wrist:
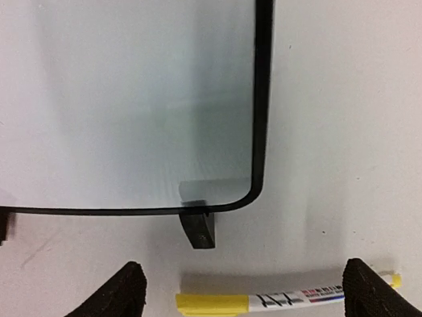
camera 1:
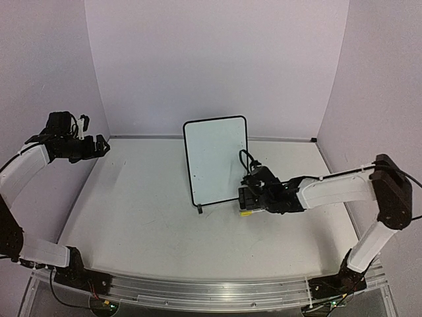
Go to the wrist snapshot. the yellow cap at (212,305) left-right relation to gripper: left
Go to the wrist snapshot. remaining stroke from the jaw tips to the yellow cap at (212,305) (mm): 20
